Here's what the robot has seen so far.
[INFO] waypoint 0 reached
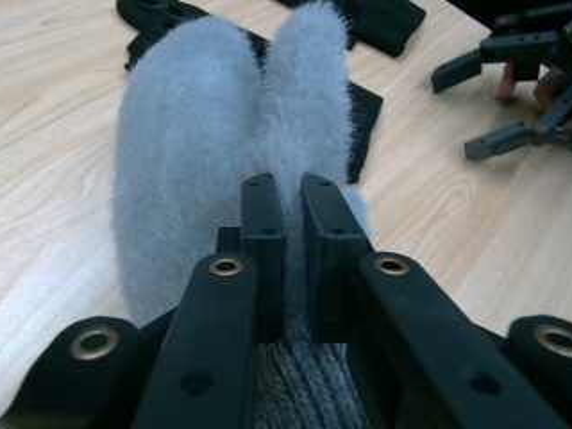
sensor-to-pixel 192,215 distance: 14 centimetres.
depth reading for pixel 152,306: 14 centimetres.
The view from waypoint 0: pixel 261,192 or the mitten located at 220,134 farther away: The mitten located at 220,134.
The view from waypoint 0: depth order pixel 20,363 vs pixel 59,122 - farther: Pixel 59,122.
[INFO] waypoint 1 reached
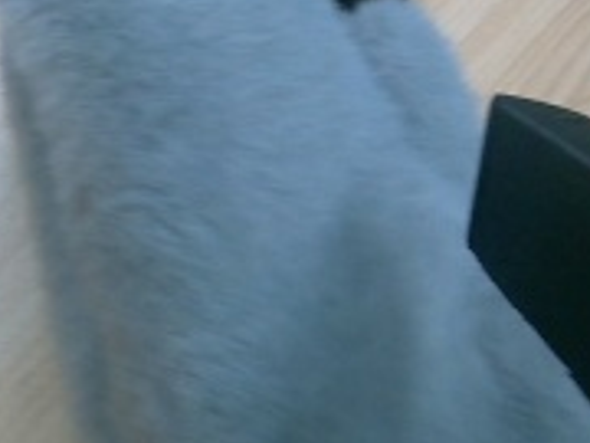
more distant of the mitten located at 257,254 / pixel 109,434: Pixel 109,434.
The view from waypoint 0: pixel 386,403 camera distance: 7 centimetres.
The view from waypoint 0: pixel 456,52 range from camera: 40 centimetres.
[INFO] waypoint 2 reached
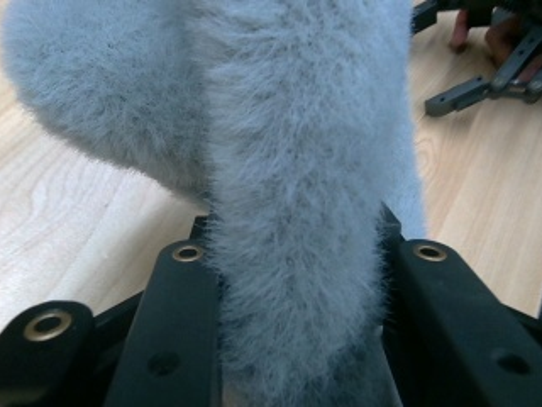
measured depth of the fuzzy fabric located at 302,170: 7 centimetres.
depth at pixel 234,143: 7 centimetres.
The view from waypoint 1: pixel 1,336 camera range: 16 centimetres.
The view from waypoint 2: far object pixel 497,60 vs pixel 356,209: Pixel 497,60.
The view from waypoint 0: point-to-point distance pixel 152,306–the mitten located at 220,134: 7 centimetres.
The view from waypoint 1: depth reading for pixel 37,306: 17 centimetres.
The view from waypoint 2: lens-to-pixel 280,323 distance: 7 centimetres.
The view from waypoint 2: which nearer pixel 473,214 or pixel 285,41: Pixel 285,41.
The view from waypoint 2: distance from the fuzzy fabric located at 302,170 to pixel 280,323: 3 centimetres.
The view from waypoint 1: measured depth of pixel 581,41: 25 centimetres.
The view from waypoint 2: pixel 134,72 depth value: 9 centimetres.
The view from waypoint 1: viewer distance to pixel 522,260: 10 centimetres.
